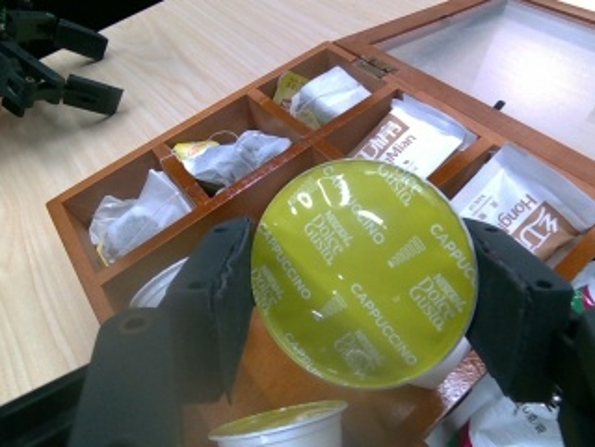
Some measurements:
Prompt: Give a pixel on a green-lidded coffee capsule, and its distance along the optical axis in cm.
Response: column 361, row 270, 8 centimetres

